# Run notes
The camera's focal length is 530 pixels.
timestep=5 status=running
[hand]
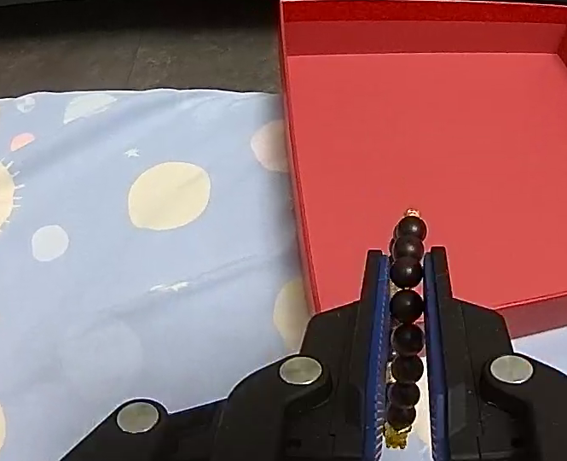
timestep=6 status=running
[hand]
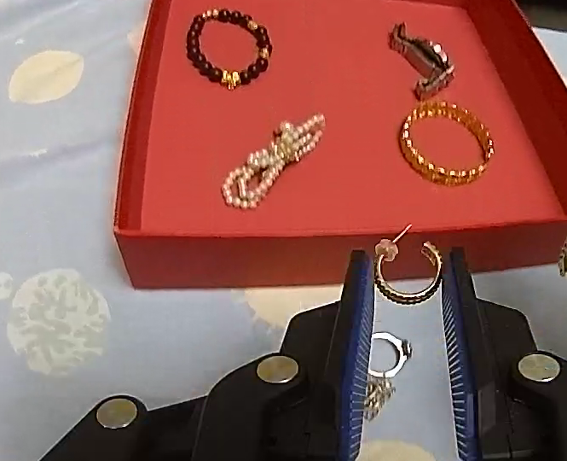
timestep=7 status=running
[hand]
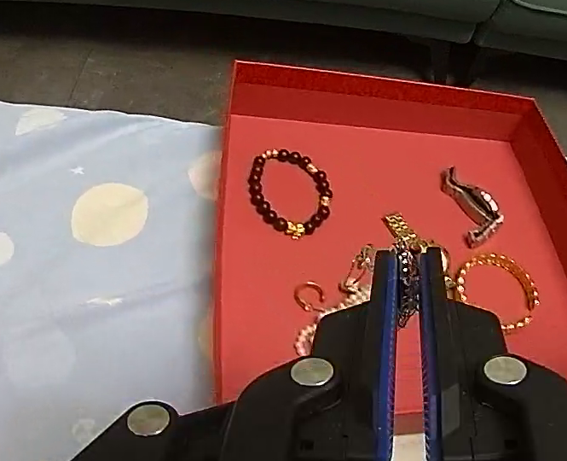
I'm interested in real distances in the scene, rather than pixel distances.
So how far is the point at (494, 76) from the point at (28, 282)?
1.139 m
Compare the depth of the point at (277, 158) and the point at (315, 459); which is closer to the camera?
the point at (315, 459)
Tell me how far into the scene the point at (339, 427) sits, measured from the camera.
0.076 m
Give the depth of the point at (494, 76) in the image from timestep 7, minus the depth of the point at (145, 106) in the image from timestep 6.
0.872 m
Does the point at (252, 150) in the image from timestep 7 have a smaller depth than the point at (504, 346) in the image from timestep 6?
no
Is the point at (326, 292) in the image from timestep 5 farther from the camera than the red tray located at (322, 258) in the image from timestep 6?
yes
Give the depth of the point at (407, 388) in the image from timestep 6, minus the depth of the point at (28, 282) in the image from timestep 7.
-0.065 m
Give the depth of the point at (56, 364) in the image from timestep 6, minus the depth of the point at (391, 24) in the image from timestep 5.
-0.145 m
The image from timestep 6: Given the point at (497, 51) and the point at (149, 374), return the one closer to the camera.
the point at (149, 374)
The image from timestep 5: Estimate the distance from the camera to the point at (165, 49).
0.997 m
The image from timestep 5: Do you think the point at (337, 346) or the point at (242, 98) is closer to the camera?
the point at (337, 346)
